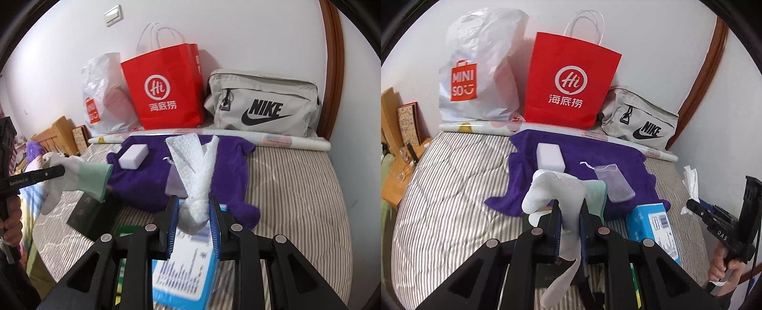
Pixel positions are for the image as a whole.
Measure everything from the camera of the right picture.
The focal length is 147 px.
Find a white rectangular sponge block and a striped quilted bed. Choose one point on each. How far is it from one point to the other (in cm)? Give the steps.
White rectangular sponge block: at (550, 157), depth ≈ 30.2 cm
Striped quilted bed: at (447, 181), depth ≈ 23.5 cm
Gap across the image ≈ 23.1 cm
Depth gap = 30.2 − 23.5 = 6.7 cm
Total distance = √(gap across the image² + depth gap²) = √(23.1² + 6.7²) = 24.1 cm
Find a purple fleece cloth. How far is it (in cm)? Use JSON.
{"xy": [578, 152], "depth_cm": 38.2}
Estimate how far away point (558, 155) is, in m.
0.314
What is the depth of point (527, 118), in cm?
42.1
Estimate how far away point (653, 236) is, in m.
0.219
